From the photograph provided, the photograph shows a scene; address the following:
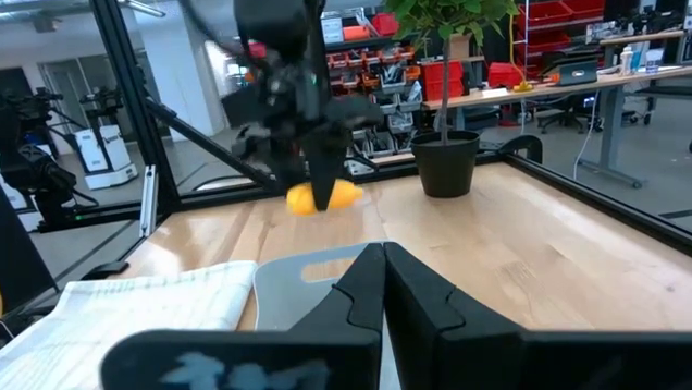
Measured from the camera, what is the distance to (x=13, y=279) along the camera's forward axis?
210.9 cm

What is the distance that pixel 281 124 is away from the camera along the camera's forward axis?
357mm

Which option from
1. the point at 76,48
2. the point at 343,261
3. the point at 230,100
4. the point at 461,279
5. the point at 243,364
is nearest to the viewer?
the point at 243,364

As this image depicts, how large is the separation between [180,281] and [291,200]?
0.208 meters

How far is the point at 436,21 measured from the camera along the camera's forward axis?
49.4 centimetres

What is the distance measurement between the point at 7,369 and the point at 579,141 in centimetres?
465.5

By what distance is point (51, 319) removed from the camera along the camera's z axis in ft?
1.304

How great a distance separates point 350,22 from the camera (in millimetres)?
2514

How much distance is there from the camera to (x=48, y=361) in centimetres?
32.7

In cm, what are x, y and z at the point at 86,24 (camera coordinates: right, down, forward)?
(-332.0, -217.7, 447.0)

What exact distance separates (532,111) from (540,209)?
4.703m

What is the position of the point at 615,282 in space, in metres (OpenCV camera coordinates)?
(0.273, 0.089, 0.351)

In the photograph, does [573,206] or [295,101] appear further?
[573,206]

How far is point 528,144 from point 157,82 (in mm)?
5509

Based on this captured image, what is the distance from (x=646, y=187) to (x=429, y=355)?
3327 millimetres

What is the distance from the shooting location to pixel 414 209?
0.597 meters

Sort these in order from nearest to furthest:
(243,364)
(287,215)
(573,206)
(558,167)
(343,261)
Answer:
(243,364)
(343,261)
(573,206)
(287,215)
(558,167)

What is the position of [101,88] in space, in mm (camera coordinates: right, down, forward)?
(-3321, -1441, 4745)

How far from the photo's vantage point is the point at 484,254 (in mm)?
435

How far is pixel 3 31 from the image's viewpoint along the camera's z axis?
14.099ft

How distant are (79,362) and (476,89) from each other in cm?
287.1

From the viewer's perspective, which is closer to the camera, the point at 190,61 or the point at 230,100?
the point at 230,100
